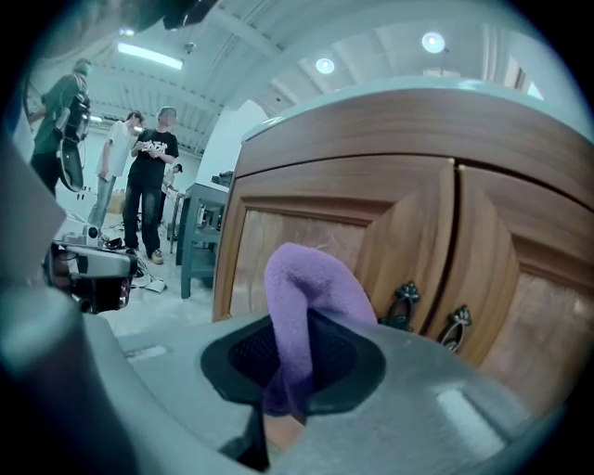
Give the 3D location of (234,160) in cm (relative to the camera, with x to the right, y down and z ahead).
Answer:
(-151.2, -180.6, 289.2)

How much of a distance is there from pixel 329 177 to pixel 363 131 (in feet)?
0.16

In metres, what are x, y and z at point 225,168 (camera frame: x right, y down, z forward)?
(-1.609, -1.517, 2.683)

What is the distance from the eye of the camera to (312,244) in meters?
0.12

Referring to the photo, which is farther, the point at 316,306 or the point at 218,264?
the point at 218,264

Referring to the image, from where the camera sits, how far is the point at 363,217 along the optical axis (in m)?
0.09

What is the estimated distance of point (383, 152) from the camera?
3.26 inches

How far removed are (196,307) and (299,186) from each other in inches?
40.90

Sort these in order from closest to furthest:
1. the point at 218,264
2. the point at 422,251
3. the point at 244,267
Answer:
the point at 422,251
the point at 244,267
the point at 218,264

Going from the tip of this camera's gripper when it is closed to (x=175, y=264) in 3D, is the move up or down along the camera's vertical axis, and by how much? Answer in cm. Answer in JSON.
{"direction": "down", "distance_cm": 24.1}

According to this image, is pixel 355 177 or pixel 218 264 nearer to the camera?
pixel 355 177

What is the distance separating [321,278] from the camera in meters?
0.08

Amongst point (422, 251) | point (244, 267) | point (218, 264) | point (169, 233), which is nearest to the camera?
point (422, 251)

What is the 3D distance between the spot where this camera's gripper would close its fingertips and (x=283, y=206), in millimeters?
95

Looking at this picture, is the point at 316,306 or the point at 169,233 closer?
the point at 316,306

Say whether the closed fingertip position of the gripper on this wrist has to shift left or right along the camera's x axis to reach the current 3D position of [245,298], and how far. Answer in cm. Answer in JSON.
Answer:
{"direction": "left", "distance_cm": 6.9}

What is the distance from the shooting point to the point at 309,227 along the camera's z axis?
0.13 metres

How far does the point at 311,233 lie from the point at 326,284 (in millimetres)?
54

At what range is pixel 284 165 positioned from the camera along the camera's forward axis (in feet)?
0.48

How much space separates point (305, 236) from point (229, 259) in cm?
15.3

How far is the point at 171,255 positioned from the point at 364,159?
7.091 feet

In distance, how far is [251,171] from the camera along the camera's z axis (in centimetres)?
19.3

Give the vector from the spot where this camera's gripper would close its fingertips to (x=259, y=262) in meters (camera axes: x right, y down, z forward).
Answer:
(-0.042, -0.023, 0.064)

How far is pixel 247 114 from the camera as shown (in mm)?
2837

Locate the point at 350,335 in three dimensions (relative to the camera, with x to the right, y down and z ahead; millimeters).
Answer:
(27, 51, 62)

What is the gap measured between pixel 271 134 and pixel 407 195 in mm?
191

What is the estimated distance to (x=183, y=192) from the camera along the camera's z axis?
1468 millimetres
